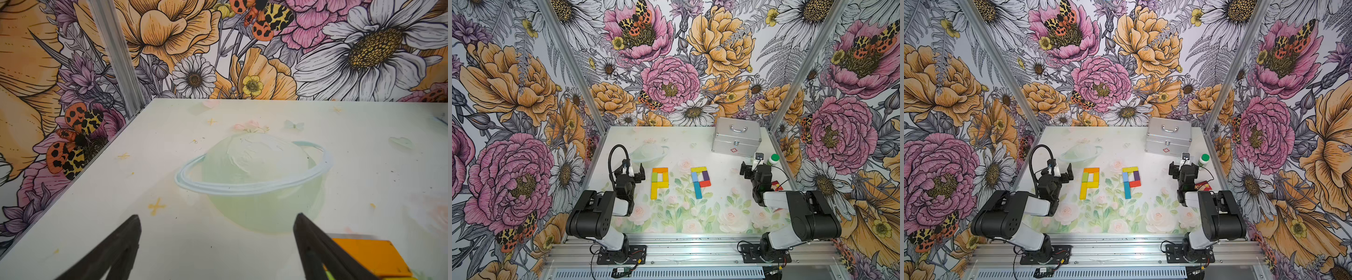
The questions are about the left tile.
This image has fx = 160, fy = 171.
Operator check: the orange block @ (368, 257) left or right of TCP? Going by the photo, right.
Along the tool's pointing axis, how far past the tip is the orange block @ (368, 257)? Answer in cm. Roughly 3cm.
